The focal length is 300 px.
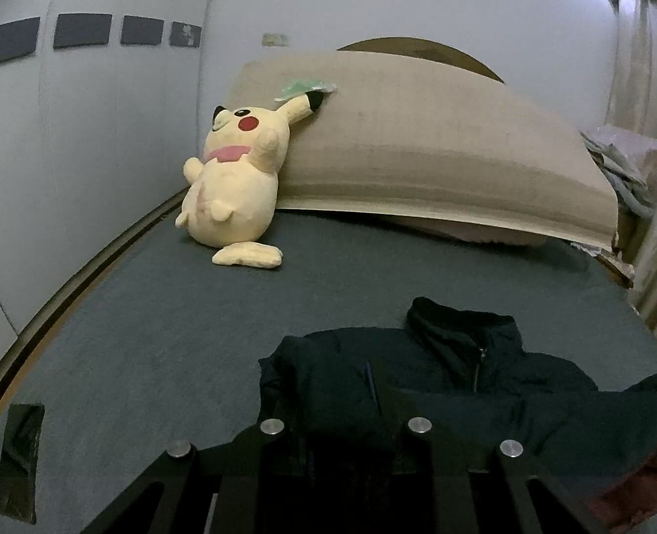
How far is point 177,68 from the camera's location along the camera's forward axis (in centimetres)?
122.7

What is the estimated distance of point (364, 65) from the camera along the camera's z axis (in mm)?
711

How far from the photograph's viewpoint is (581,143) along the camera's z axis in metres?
0.648

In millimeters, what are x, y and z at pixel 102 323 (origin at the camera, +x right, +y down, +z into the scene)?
(-333, 74, 347)

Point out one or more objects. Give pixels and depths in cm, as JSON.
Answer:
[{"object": "yellow plush toy", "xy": [234, 184], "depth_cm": 48.4}, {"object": "grey bed", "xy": [153, 347], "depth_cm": 33.5}, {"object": "tan board", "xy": [439, 150], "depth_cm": 63.7}, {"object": "dark jacket", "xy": [444, 371], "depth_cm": 33.6}]

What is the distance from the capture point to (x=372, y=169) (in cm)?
67.1

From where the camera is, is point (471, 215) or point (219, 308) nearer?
point (219, 308)

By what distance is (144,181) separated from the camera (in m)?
1.326

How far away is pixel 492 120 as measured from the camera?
2.093ft

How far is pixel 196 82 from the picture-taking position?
143.0 centimetres

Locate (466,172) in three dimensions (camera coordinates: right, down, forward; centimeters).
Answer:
(31.8, -22.7, 63.0)

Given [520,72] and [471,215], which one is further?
[520,72]

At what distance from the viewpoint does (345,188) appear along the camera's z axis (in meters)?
0.700

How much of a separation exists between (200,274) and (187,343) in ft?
0.497

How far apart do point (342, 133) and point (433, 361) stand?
549 millimetres

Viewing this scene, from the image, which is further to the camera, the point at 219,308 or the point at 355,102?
the point at 355,102

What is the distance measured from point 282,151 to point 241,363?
417 mm

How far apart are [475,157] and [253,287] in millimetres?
568
